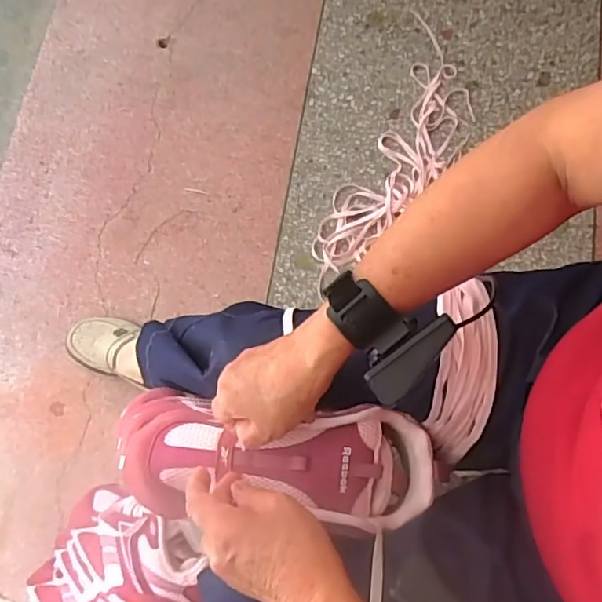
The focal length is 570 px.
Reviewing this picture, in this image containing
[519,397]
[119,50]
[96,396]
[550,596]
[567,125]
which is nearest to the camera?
[567,125]

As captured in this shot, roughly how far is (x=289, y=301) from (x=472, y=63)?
24.11 inches

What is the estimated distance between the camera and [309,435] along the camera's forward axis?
17.82 inches

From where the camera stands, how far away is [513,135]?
0.329 m

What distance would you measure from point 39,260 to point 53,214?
0.090 metres

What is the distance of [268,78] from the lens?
1080mm

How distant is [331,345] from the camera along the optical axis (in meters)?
0.369

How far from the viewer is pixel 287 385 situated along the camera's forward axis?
1.259 ft

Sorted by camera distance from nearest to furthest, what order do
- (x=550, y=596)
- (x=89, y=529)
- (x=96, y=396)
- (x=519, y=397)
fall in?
(x=550, y=596), (x=519, y=397), (x=89, y=529), (x=96, y=396)

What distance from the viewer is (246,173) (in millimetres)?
1023

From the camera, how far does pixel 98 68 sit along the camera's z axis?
44.68 inches

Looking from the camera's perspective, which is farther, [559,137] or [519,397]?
[519,397]

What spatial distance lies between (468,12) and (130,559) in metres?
1.134

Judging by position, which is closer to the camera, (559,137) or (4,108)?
(559,137)

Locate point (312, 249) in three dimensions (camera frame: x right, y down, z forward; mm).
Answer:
(20, -88, 978)

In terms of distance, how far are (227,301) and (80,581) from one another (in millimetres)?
450

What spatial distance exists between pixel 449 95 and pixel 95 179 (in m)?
0.680

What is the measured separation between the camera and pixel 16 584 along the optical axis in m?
0.868

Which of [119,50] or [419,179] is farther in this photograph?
[119,50]

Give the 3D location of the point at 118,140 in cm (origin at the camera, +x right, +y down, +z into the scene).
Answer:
(-34.3, -30.1, 106.9)

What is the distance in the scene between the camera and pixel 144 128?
107.3 centimetres

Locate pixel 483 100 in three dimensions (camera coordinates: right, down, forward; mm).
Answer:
(349, -382, 1069)

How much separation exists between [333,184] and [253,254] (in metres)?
0.194
